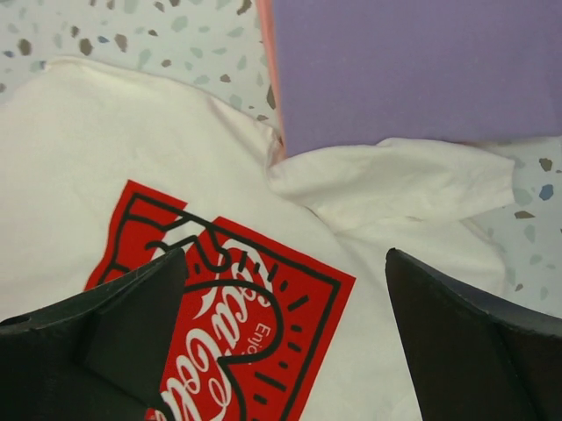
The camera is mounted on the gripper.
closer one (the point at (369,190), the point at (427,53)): point at (427,53)
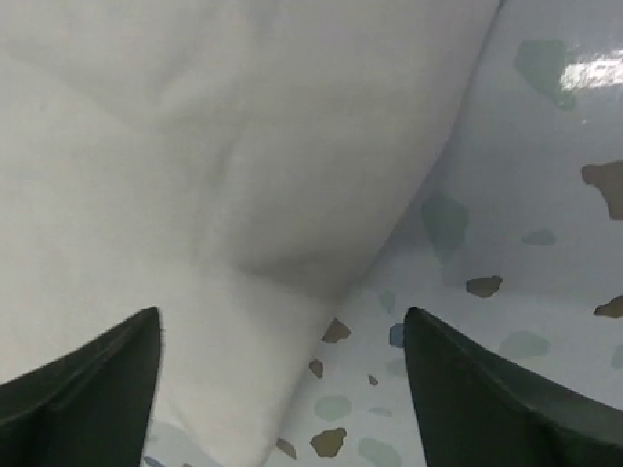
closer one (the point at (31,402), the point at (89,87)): point at (31,402)
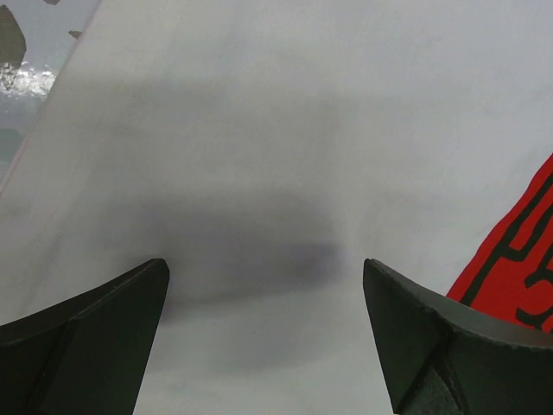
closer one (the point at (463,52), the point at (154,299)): point at (154,299)
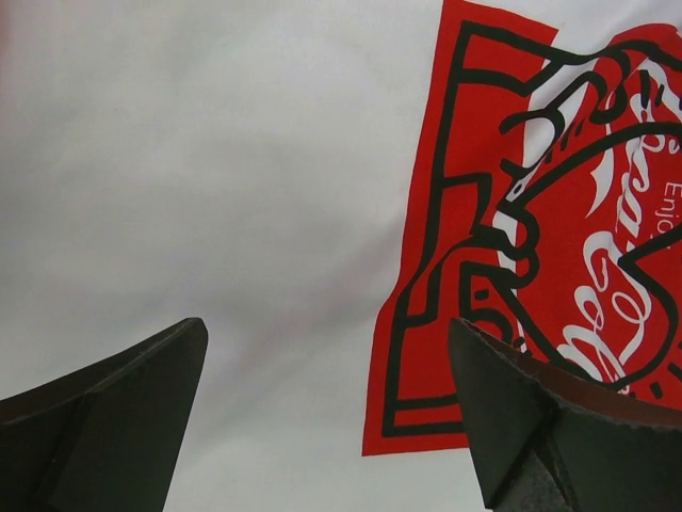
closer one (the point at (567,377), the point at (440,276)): point at (567,377)
